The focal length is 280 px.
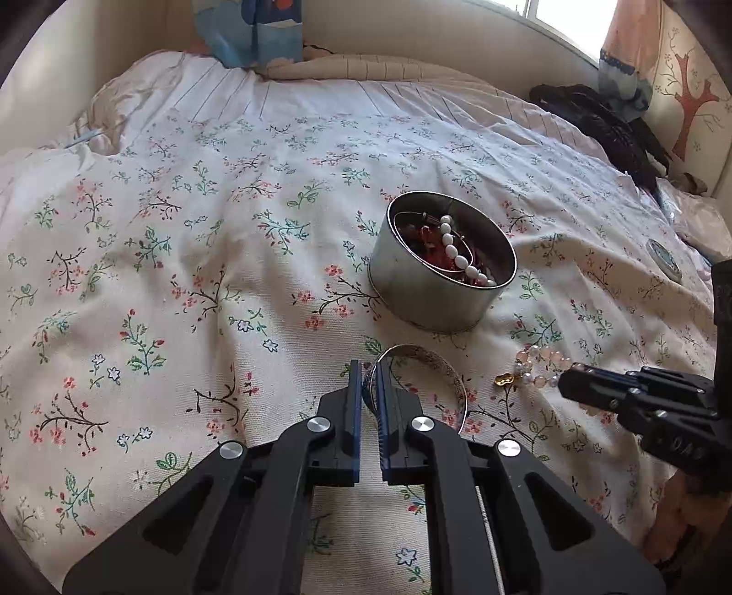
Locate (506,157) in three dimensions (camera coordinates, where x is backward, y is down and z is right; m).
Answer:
(-0.372, -0.227, 0.231)

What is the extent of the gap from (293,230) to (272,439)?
155mm

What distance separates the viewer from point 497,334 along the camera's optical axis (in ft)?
0.610

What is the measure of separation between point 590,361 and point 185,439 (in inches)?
11.21

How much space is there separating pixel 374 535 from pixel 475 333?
0.145 m

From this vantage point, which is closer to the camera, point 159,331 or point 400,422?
point 400,422

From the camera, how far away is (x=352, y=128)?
0.383m

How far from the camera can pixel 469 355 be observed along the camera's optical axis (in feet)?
0.560

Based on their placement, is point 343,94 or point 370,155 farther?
point 343,94

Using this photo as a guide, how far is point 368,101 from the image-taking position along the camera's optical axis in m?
0.513

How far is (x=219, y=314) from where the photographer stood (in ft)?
0.532

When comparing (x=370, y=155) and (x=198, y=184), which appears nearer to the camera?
(x=198, y=184)

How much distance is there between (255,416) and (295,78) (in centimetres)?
86.0

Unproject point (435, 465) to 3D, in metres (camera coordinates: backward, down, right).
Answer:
(-0.062, 0.043, 0.018)

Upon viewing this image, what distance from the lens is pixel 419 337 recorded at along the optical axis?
17.7cm

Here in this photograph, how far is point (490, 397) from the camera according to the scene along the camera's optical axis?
0.494 ft

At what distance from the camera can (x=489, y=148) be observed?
386mm

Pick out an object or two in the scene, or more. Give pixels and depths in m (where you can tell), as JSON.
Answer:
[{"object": "thin silver bangle", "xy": [439, 366]}, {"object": "floral bedsheet", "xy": [183, 256], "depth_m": 0.202}]
